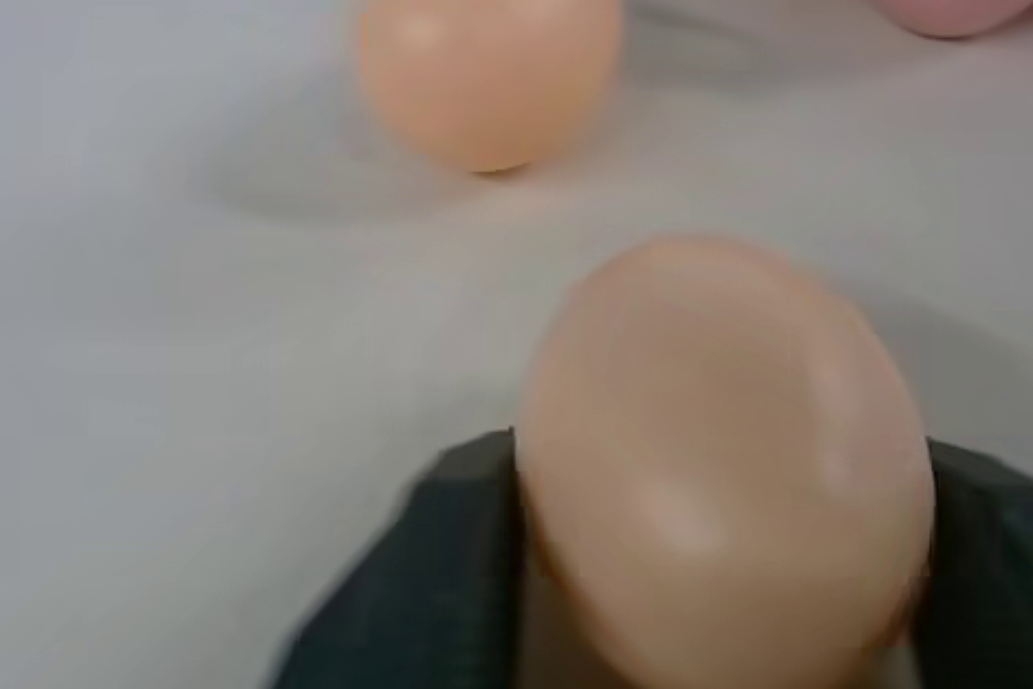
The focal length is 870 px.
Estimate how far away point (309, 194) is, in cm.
14.5
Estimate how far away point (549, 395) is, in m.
0.09
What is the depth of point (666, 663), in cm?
7.8
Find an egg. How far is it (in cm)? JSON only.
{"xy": [723, 469], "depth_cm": 7.8}
